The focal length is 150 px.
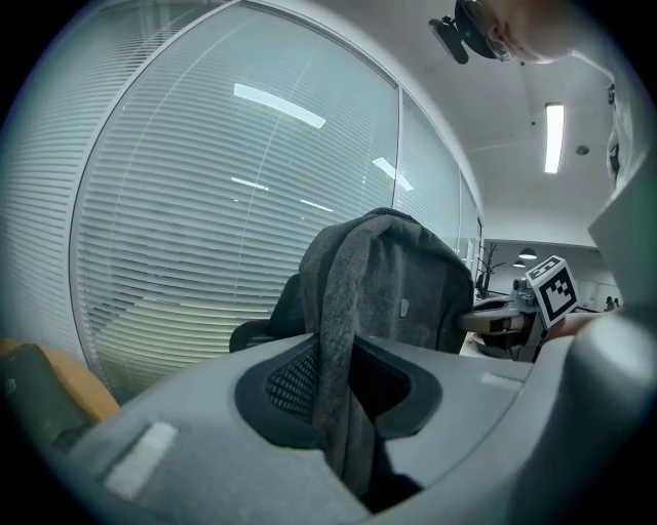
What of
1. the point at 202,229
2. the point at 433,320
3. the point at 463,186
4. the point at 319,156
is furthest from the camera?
the point at 463,186

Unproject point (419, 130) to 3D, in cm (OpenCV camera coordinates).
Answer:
(59.9, -86.4, 76.0)

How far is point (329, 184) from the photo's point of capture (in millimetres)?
495

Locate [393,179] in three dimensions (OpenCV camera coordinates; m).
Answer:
(0.303, -0.380, 0.649)

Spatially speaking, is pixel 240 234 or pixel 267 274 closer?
pixel 240 234

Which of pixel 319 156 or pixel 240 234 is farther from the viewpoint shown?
pixel 319 156

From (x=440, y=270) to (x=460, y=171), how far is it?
1898 mm

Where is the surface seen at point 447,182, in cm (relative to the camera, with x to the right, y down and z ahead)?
(96.3, -64.3, 100.5)

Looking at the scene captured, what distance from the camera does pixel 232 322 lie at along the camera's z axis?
38.5 cm

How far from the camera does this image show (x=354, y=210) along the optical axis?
0.562m

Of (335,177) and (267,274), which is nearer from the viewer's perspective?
(267,274)

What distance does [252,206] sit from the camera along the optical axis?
1.258ft

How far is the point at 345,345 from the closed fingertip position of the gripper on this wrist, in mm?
32

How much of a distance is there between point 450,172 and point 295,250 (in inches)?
59.04

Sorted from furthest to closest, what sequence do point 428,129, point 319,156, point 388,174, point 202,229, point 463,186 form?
point 463,186 → point 428,129 → point 388,174 → point 319,156 → point 202,229

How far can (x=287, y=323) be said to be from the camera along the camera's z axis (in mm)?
338

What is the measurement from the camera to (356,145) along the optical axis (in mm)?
533

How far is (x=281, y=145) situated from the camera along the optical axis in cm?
39.6

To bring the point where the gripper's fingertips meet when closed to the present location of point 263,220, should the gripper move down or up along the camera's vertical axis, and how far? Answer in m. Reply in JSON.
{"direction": "up", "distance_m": 0.164}

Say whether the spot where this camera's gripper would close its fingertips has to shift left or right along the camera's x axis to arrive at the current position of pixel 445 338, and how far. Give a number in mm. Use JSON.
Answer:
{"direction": "right", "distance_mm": 157}

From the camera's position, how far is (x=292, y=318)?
342 millimetres

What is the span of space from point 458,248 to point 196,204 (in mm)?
1828

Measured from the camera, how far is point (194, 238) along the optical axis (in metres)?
0.317

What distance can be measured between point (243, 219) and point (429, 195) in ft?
3.369

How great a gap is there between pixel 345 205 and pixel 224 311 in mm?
515

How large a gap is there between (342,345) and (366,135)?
77.2 centimetres

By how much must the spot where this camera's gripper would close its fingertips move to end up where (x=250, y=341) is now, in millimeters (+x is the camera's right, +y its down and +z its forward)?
(-208, 156, 237)
